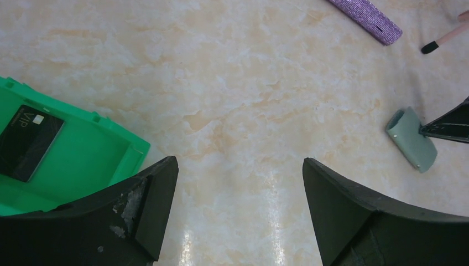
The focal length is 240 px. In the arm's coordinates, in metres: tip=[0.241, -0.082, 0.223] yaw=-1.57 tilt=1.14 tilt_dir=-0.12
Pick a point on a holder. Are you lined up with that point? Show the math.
Holder: pixel (412, 138)
Spot straight below the gripper: (201, 182)
Gap right in the picture ≈ 0.388 m
Gap up in the picture ≈ 0.084 m
Picture right, in the arm's axes = (cos(yaw), sin(yaw)) = (cos(-1.57), sin(-1.57)) = (0.001, -1.000)
Picture up, in the arm's axes = (-sin(yaw), cos(yaw)) = (1.000, 0.001)
Move = gap right × picture right + gap up × picture up = 0.388 × (0.001, -1.000) + 0.084 × (1.000, 0.001) = (0.084, -0.388) m
Target = tip + move = (0.241, -0.082) + (0.084, -0.388) = (0.325, -0.470) m
Distance to move = √(0.084² + (-0.388)²) = 0.397 m
Lined up (within 0.02 m)? 0.397 ≥ 0.02, so no
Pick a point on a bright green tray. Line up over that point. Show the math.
Bright green tray: pixel (94, 160)
Spot straight below the gripper: (201, 182)
Gap right in the picture ≈ -0.144 m
Gap up in the picture ≈ 0.025 m
Picture right, in the arm's axes = (cos(yaw), sin(yaw)) = (cos(-1.57), sin(-1.57)) = (0.001, -1.000)
Picture up, in the arm's axes = (-sin(yaw), cos(yaw)) = (1.000, 0.001)
Move = gap right × picture right + gap up × picture up = -0.144 × (0.001, -1.000) + 0.025 × (1.000, 0.001) = (0.025, 0.144) m
Target = tip + move = (0.241, -0.082) + (0.025, 0.144) = (0.266, 0.062) m
Distance to move = √(0.025² + 0.144²) = 0.146 m
Lined up to begin with (within 0.02 m)? 0.146 ≥ 0.02, so no
